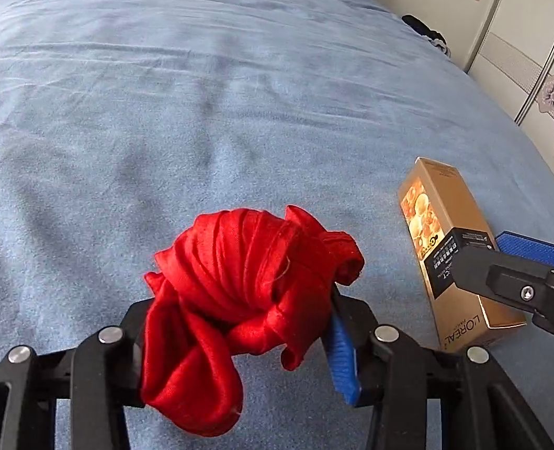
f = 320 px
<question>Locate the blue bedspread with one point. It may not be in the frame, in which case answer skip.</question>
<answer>[90, 159]</answer>
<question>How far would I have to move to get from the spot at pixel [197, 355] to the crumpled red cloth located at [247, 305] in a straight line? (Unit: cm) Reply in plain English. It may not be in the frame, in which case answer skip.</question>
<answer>Roughly 1.9 centimetres.</answer>
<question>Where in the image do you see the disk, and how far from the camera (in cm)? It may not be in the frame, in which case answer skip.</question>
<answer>skip</answer>
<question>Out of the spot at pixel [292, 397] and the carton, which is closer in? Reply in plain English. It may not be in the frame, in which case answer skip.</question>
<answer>The spot at pixel [292, 397] is closer.</answer>
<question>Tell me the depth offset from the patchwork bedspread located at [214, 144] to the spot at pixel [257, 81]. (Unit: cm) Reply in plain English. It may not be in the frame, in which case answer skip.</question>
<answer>skip</answer>
